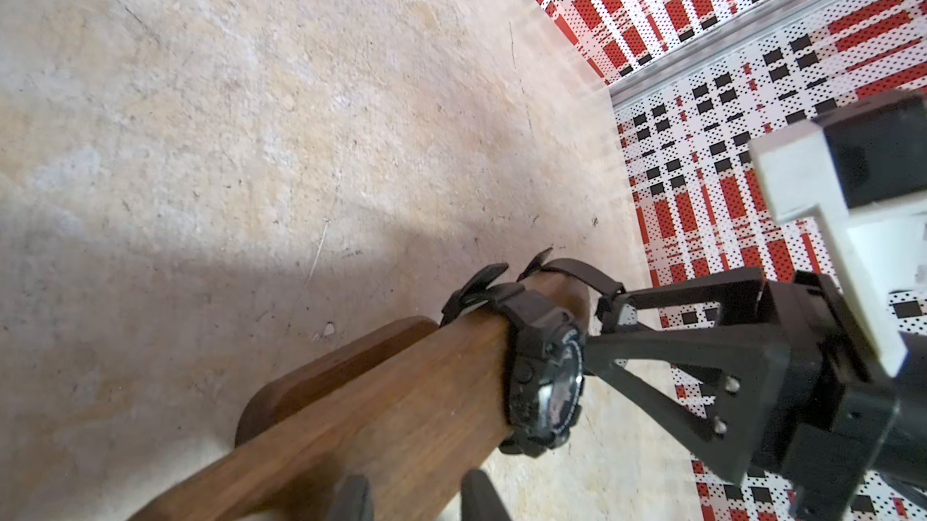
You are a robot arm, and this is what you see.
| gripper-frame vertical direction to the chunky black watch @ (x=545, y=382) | down |
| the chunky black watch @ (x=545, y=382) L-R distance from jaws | right by 5.0cm |
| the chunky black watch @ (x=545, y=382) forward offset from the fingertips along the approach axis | 5.7cm |
